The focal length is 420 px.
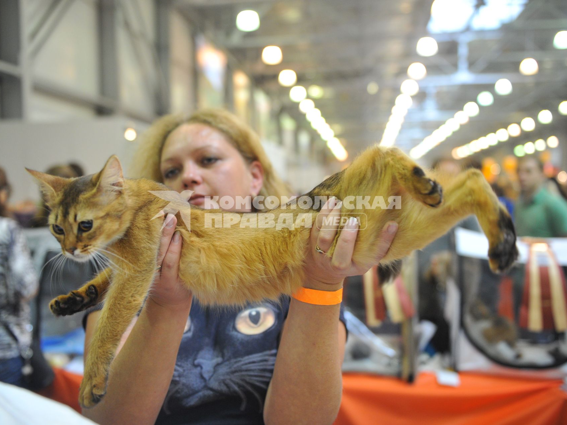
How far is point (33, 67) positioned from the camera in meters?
6.68

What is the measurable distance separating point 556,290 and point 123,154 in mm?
2619

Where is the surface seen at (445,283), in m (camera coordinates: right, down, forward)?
(1.30, 0.57, 3.39)

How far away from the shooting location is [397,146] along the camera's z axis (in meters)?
1.32

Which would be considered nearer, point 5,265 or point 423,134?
point 5,265

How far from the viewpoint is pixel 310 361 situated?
1.38 m

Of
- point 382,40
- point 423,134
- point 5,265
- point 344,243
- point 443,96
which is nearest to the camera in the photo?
point 344,243

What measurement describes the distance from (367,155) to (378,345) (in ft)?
6.38

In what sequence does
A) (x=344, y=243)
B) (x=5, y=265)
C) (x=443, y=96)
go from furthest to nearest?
1. (x=443, y=96)
2. (x=5, y=265)
3. (x=344, y=243)

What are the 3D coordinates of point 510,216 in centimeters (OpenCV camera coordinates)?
(66, 1, 123)

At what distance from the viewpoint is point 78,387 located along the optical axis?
266cm

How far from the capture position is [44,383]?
2.71m

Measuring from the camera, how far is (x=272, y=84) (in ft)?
54.1

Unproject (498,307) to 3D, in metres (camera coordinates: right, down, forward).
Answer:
(1.40, 0.62, 2.76)

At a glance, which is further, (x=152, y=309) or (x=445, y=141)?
(x=445, y=141)

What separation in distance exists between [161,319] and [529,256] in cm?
244

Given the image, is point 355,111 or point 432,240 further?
point 355,111

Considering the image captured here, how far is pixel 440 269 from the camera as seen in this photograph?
3.53 meters

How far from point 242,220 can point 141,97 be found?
30.9ft

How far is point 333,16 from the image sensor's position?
36.1 feet

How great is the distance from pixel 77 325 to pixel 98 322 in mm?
2256

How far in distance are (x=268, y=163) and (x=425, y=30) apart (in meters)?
10.9

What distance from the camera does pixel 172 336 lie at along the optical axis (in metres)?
1.29
